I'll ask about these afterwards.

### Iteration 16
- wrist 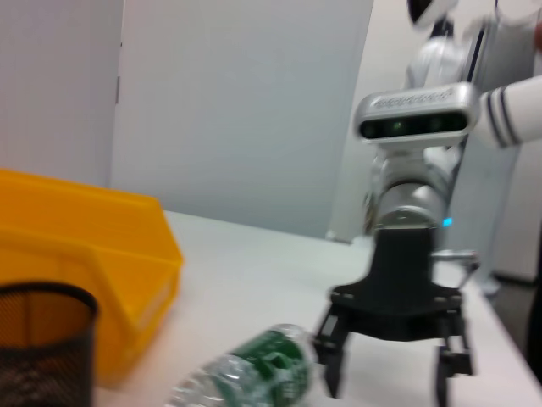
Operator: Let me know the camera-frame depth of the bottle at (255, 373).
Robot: 37.1 centimetres.
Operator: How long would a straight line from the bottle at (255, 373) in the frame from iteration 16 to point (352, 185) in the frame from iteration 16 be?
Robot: My estimate is 239.8 centimetres.

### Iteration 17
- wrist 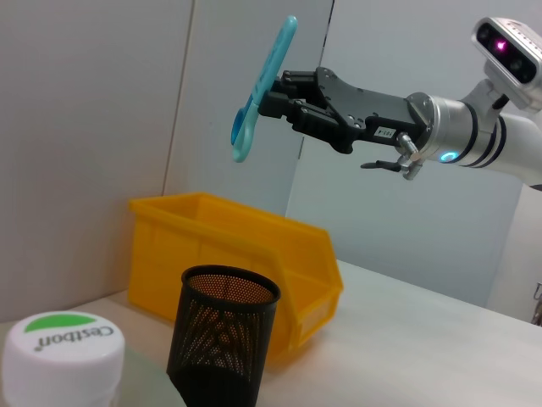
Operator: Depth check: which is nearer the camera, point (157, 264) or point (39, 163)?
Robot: Point (39, 163) is nearer the lens.
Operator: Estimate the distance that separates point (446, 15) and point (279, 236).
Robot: They're about 52.2 centimetres apart.
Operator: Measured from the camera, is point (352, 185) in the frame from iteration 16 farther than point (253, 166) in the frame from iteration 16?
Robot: yes

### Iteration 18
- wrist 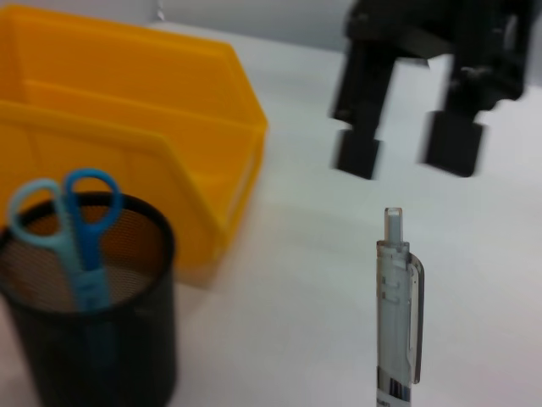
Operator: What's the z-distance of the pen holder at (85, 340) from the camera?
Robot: Roughly 22.1 centimetres from the viewpoint.
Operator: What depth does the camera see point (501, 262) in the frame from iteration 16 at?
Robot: Approximately 291.9 centimetres.
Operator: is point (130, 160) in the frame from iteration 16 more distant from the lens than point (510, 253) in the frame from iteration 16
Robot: no
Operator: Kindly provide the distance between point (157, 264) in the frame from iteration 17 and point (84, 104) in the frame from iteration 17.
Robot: Approximately 17.9 centimetres.
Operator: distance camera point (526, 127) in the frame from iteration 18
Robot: Approximately 59.1 centimetres.
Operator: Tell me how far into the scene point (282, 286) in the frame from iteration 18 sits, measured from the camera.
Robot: I'd say 37.4 centimetres.
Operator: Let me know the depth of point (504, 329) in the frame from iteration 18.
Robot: Maybe 36.4 centimetres.
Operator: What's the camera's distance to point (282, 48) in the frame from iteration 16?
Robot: 83.7 centimetres.
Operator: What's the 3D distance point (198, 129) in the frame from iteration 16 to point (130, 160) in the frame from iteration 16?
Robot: My estimate is 13.2 centimetres.
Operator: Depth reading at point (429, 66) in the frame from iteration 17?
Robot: It's 89.4 centimetres away.
